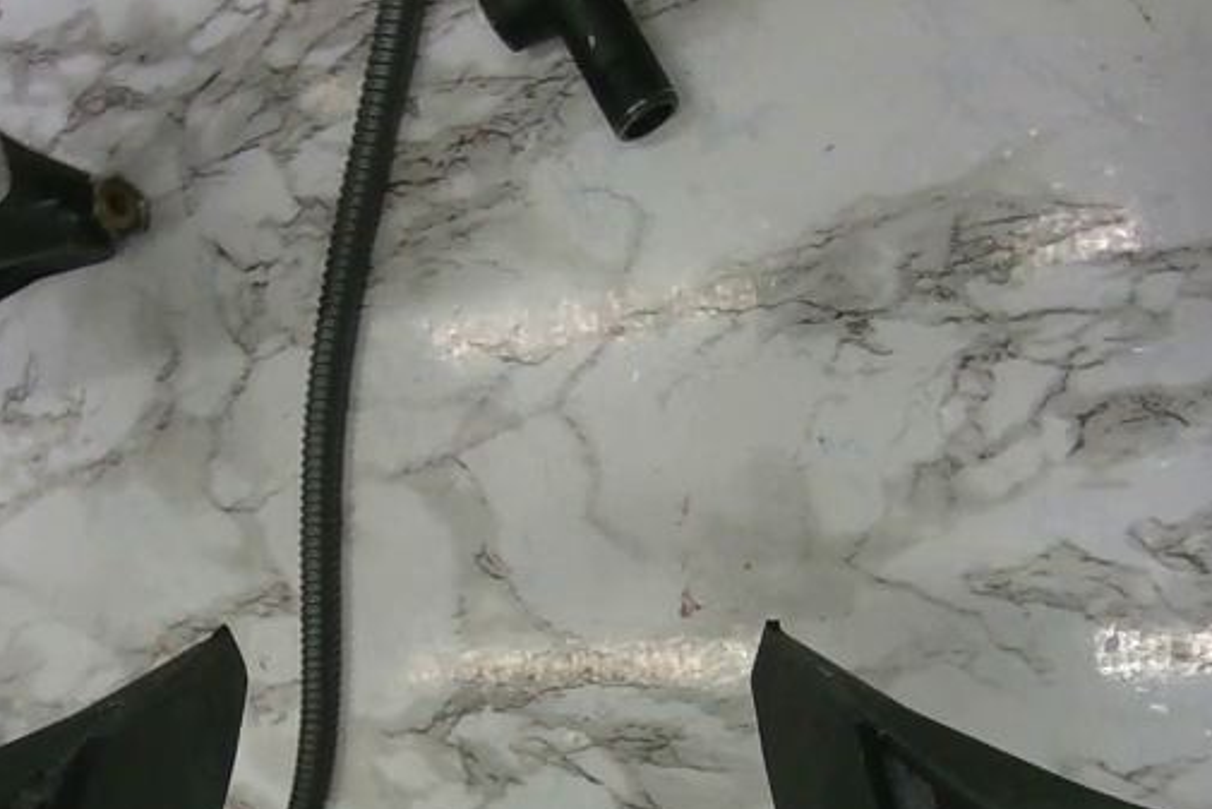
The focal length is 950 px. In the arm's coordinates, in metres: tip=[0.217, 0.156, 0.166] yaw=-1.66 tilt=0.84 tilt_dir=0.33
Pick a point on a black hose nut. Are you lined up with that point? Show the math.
Black hose nut: pixel (536, 1)
Spot straight below the gripper: (725, 547)
Gap right in the picture ~ -0.048 m
Gap up in the picture ~ 0.156 m
Picture right, in the arm's axes = (cos(yaw), sin(yaw)) = (cos(-1.66), sin(-1.66)) = (-0.089, -0.996)
Picture up, in the arm's axes = (-sin(yaw), cos(yaw)) = (0.996, -0.089)
Move = gap right * picture right + gap up * picture up = -0.048 * (-0.089, -0.996) + 0.156 * (0.996, -0.089) = (0.160, 0.034) m
Goal = tip + move = (0.217, 0.156) + (0.160, 0.034) = (0.377, 0.190) m
Distance to move = sqrt(0.160**2 + 0.034**2) = 0.164 m
Lined up (within 0.02 m)? 0.164 >= 0.02, so no
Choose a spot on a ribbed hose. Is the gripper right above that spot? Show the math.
Ribbed hose: pixel (318, 524)
Spot straight below the gripper: (725, 547)
Gap right in the picture ~ -0.143 m
Gap up in the picture ~ 0.004 m
Picture right, in the arm's axes = (cos(yaw), sin(yaw)) = (cos(-1.66), sin(-1.66)) = (-0.089, -0.996)
Picture up, in the arm's axes = (-sin(yaw), cos(yaw)) = (0.996, -0.089)
Move = gap right * picture right + gap up * picture up = -0.143 * (-0.089, -0.996) + 0.004 * (0.996, -0.089) = (0.017, 0.142) m
Goal = tip + move = (0.217, 0.156) + (0.017, 0.142) = (0.234, 0.298) m
Distance to move = sqrt(0.017**2 + 0.142**2) = 0.143 m
Lined up (within 0.02 m)? 0.143 >= 0.02, so no
